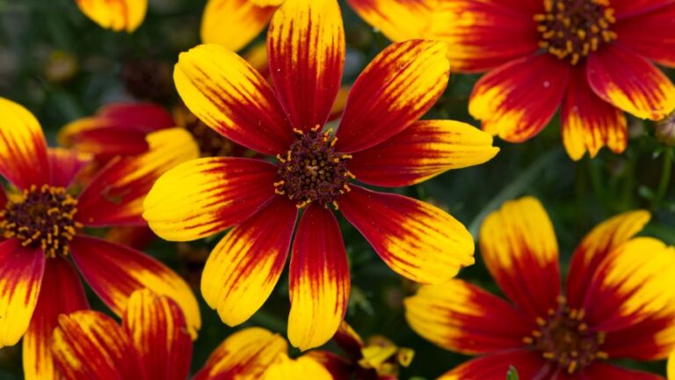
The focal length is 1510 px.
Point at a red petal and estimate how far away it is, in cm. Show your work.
Pixel: (316, 280)
Edge pixels: (313, 347), (322, 208)
Size in pixels = sqrt((322 - 313)^2 + (347 - 208)^2) = 139 px
Real size ≈ 1.7 cm
Distance from the camera = focal length * real size / size in pixels = 1510 * 1.7 / 139 = 18.5 cm
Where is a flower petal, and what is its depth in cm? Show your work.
Pixel: (423, 154)
Edge pixels: (351, 170), (491, 136)
Size in pixels = sqrt((491 - 351)^2 + (170 - 136)^2) = 144 px
Real size ≈ 1.8 cm
Distance from the camera = focal length * real size / size in pixels = 1510 * 1.8 / 144 = 18.9 cm
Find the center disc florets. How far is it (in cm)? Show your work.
Pixel: (567, 339)
Edge pixels: (537, 319), (606, 358)
Size in pixels = sqrt((606 - 537)^2 + (358 - 319)^2) = 79 px
Real size ≈ 1.1 cm
Distance from the camera = focal length * real size / size in pixels = 1510 * 1.1 / 79 = 21.0 cm
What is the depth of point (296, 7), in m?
0.19
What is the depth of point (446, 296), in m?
0.20
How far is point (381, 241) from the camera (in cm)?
19.1
